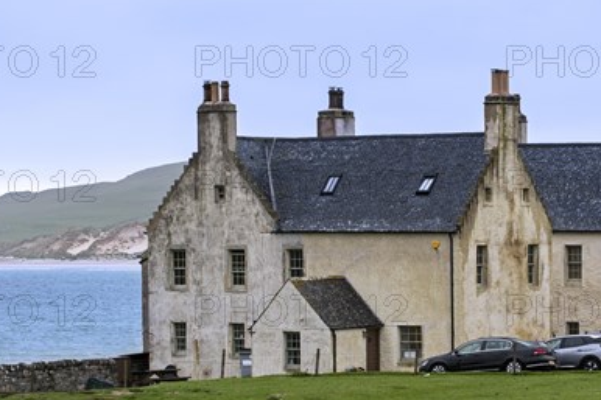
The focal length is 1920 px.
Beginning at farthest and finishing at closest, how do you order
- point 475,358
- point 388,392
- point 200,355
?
point 200,355 → point 475,358 → point 388,392

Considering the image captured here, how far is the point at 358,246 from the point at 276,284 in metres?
3.82

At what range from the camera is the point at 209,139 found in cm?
7835

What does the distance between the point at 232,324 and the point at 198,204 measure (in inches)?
203

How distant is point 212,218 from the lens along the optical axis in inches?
3105

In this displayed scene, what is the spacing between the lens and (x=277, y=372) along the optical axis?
2833 inches

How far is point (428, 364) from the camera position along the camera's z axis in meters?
68.1

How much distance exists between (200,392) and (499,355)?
14374 mm

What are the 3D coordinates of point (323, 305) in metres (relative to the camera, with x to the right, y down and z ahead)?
(0.86, 4.02, 72.82)

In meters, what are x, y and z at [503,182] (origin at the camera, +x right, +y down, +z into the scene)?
(8.23, -0.69, 77.53)

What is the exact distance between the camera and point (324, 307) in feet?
239

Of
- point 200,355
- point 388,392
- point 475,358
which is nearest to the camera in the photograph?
point 388,392

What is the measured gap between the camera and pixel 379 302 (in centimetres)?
7571

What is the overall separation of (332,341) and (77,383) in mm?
10087

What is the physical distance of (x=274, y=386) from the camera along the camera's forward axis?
193ft

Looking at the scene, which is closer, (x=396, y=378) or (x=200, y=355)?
(x=396, y=378)

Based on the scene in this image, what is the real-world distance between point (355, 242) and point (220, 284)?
6.16 m

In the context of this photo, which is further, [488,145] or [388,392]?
[488,145]

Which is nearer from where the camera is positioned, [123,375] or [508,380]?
[508,380]

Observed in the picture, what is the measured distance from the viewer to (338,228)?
7723 centimetres

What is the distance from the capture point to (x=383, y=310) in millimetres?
75698

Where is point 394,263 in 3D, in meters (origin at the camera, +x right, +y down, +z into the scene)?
(3.74, 2.53, 76.03)

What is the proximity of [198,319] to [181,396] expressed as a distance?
24093mm
